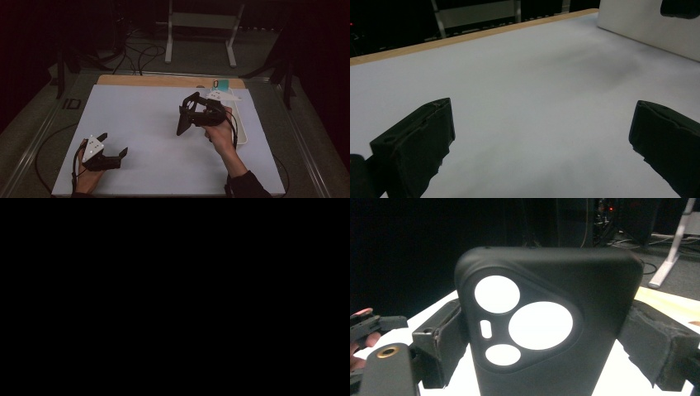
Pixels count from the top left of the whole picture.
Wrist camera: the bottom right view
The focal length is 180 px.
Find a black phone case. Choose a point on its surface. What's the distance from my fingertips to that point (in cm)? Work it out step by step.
Where the fingertips would meet: pixel (538, 307), depth ≈ 11.2 cm
Black phone case: pixel (548, 322), depth ≈ 7.8 cm
Forward = object depth - fingertip depth = 7.8 - 11.2 = -3.4 cm
Right of the fingertips ≈ 0.2 cm
Down from the fingertips ≈ 0.5 cm
Straight-line distance = √(forward² + right² + down²) = √((-3.4)² + 0.2² + 0.5²) = 3.4 cm
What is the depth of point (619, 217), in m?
1.76
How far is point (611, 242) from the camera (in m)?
1.87
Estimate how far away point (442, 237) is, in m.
1.00
